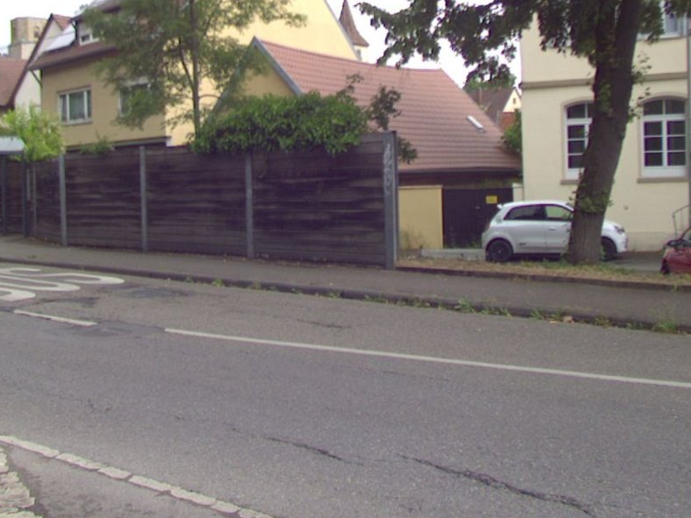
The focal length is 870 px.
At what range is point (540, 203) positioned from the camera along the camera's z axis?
76.3ft

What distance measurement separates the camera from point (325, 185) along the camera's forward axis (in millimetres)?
14201

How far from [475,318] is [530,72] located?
55.4 ft

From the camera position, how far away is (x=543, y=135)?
25342 mm

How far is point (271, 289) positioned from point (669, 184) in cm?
1589

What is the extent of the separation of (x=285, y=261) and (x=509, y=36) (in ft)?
17.2

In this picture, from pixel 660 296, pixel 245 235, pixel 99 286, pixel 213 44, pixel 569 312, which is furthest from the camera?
pixel 213 44

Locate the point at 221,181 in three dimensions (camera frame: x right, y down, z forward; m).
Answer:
(-2.29, -1.36, 15.70)

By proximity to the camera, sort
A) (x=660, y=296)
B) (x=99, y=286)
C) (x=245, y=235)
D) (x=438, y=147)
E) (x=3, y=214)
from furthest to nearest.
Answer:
(x=438, y=147), (x=3, y=214), (x=245, y=235), (x=99, y=286), (x=660, y=296)

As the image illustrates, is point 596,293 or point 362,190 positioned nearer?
point 596,293

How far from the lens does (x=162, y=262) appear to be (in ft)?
50.9

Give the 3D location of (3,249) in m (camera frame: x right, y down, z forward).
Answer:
(-7.87, -0.18, 19.33)

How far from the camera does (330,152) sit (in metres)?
13.7

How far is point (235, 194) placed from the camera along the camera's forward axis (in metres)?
15.5

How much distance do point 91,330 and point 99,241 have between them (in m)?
8.63

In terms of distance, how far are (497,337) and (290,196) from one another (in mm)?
6540

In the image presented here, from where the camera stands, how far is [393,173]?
13.4m

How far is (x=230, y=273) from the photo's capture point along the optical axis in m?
13.7

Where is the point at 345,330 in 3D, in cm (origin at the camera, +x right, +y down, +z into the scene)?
(-2, 73, 931)

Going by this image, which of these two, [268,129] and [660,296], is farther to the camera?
[268,129]

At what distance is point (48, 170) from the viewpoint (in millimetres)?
20139

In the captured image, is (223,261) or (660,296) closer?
(660,296)

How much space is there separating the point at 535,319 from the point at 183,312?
416 centimetres
